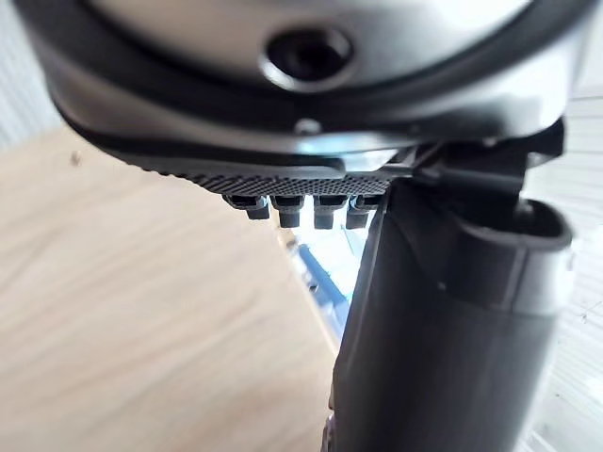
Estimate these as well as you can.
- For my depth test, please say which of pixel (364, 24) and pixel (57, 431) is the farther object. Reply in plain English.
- That would be pixel (57, 431).
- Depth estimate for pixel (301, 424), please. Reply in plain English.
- Somewhere near 0.295 m.
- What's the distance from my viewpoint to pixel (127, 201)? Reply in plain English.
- Pixel (127, 201) sits about 0.205 m away.
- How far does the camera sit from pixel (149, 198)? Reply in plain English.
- About 0.208 m.
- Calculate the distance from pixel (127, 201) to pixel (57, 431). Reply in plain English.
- I'd say 0.205 m.
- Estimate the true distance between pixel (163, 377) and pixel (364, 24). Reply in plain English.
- Just about 0.287 m.
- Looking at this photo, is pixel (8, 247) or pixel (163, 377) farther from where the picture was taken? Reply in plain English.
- That would be pixel (163, 377).
